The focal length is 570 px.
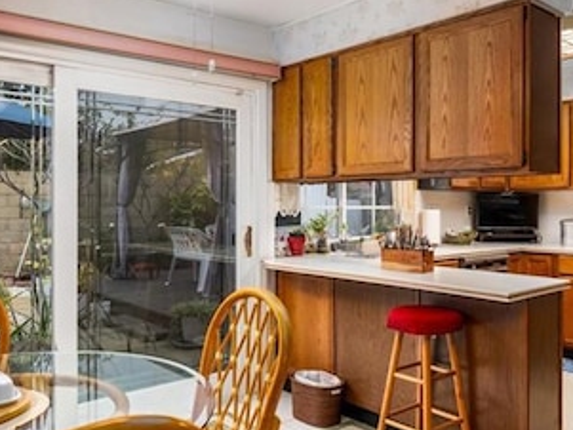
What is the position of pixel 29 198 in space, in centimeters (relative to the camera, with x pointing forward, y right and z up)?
(304, -132, 8)

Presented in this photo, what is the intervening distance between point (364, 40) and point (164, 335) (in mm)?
2144

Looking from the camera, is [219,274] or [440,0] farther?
[219,274]

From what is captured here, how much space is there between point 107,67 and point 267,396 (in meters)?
2.30

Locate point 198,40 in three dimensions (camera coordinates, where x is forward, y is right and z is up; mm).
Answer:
(3508, -526, 1064)

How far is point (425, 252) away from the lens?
315 cm

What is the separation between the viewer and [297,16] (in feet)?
11.9

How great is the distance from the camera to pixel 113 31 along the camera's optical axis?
10.4ft

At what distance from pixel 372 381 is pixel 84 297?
1655 mm

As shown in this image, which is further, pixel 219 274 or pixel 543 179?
pixel 543 179

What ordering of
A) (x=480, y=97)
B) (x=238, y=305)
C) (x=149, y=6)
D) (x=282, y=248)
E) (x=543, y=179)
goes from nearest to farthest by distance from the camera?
(x=238, y=305)
(x=480, y=97)
(x=149, y=6)
(x=282, y=248)
(x=543, y=179)

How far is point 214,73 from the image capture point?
3610 mm

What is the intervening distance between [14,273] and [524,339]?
98.8 inches

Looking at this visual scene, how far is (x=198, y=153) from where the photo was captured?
3.67 meters

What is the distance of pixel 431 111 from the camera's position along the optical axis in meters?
2.96

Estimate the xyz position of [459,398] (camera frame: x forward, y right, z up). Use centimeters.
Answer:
(258, 80, -85)

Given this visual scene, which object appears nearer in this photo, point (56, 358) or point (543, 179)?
point (56, 358)

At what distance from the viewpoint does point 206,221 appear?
3.70 metres

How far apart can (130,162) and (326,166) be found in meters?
1.18

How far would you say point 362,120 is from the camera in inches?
133

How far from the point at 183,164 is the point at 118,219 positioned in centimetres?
54

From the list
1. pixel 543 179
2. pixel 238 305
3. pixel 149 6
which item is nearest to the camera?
pixel 238 305

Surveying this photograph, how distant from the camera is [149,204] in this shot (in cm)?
343
